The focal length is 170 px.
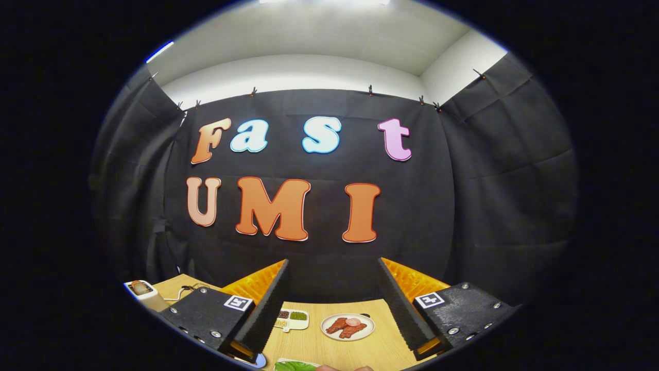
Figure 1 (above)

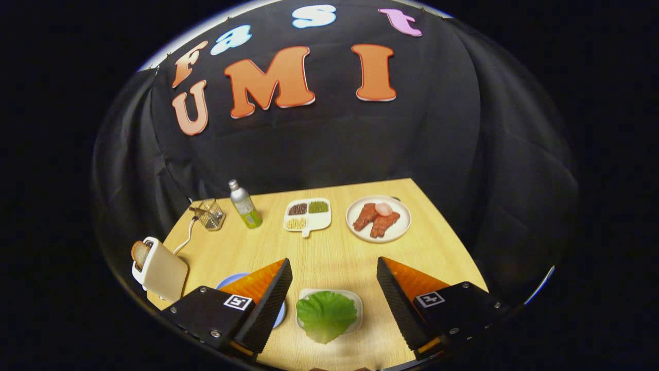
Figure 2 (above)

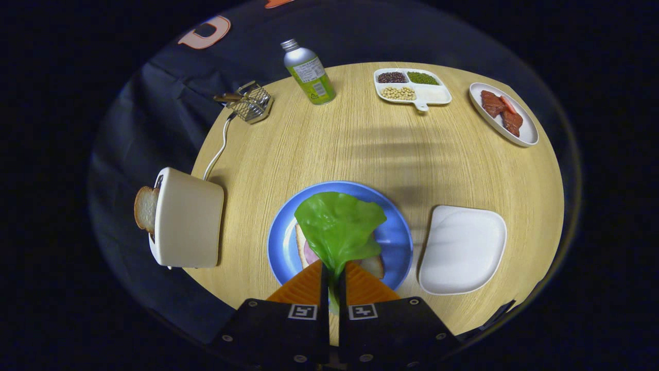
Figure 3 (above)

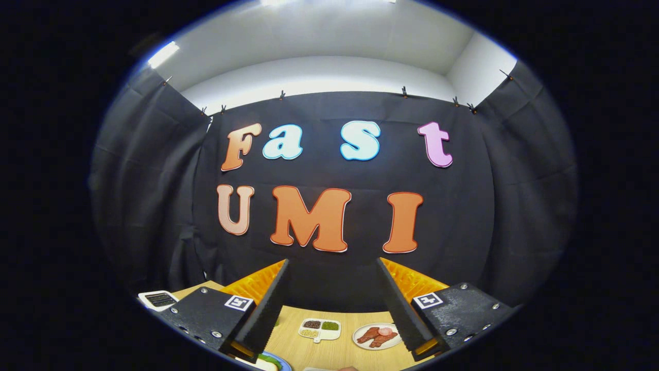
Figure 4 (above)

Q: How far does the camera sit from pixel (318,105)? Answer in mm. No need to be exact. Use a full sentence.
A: From the look of it, pixel (318,105) is 797 millimeters from the camera.
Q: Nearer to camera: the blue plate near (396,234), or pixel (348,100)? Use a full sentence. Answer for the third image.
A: Checking the blue plate near (396,234) against pixel (348,100), the one with less depth is the blue plate near (396,234).
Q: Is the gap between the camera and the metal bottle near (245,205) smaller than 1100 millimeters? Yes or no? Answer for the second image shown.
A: yes
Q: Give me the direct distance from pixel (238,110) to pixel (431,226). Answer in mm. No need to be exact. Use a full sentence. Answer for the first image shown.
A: Pixel (238,110) and pixel (431,226) are 1296 millimeters apart.
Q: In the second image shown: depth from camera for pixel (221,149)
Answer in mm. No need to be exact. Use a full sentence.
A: Pixel (221,149) has a depth from the camera of 617 millimeters.
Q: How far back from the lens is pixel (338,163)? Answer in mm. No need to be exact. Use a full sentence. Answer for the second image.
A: From the lens, pixel (338,163) is about 674 millimeters away.
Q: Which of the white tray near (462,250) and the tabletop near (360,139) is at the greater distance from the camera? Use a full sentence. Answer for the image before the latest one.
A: Of the white tray near (462,250) and the tabletop near (360,139), the one with the larger depth is the tabletop.
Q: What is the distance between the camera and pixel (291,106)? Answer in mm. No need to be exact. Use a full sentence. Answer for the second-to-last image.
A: Measured from the camera, pixel (291,106) is 369 millimeters away.
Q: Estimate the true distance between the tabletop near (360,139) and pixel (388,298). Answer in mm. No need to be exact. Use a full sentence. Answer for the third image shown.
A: The direct distance between the tabletop near (360,139) and pixel (388,298) works out to 266 millimeters.
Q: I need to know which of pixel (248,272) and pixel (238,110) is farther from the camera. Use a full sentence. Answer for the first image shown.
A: Of pixel (248,272) and pixel (238,110), the one farther from the camera is pixel (238,110).
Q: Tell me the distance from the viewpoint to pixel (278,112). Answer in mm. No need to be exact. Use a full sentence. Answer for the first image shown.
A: The distance between the camera and pixel (278,112) comes out to 777 millimeters.
